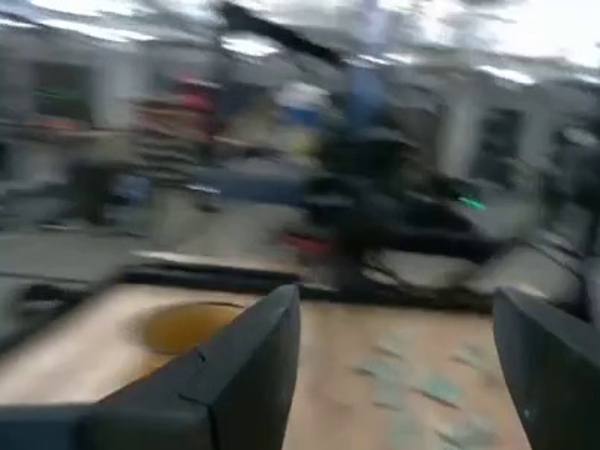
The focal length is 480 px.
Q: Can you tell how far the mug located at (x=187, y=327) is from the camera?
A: 17 inches.
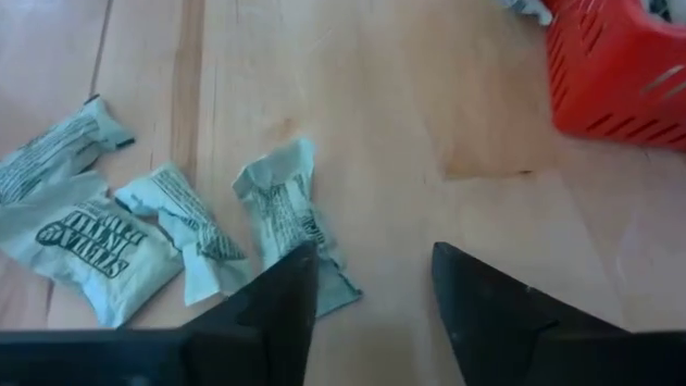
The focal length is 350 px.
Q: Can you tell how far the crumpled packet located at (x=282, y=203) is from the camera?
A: 5 inches.
